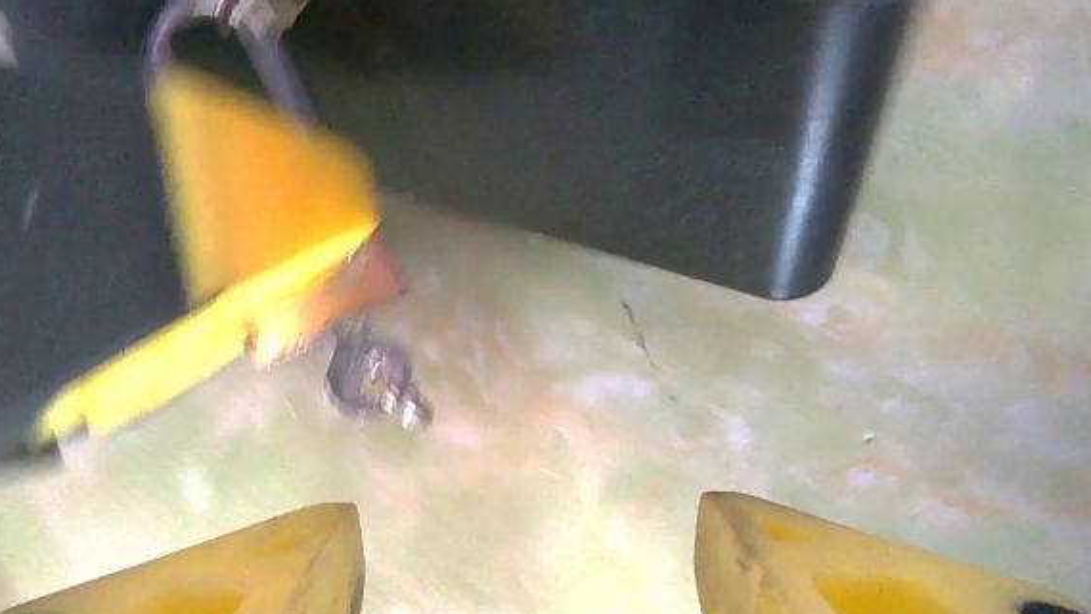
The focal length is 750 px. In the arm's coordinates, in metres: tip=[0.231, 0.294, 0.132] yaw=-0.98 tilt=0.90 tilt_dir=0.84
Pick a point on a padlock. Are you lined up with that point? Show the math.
Padlock: at (356, 284)
Going straight down, the gripper lands at: (663, 554)
Error right in the picture: about -0.037 m
Error up in the picture: about 0.044 m
Picture right, in the arm's axes = (cos(yaw), sin(yaw)) = (cos(-0.98), sin(-0.98)) = (0.557, -0.830)
Picture up, in the arm's axes = (-sin(yaw), cos(yaw)) = (0.830, 0.557)
Move = error right * picture right + error up * picture up = -0.037 * (0.557, -0.830) + 0.044 * (0.830, 0.557) = (0.016, 0.055) m
New position = tip + move = (0.231, 0.294) + (0.016, 0.055) = (0.247, 0.349) m
Distance to move = sqrt(0.016^2 + 0.055^2) = 0.057 m
Lined up (within 0.02 m)? 0.057 >= 0.02, so no
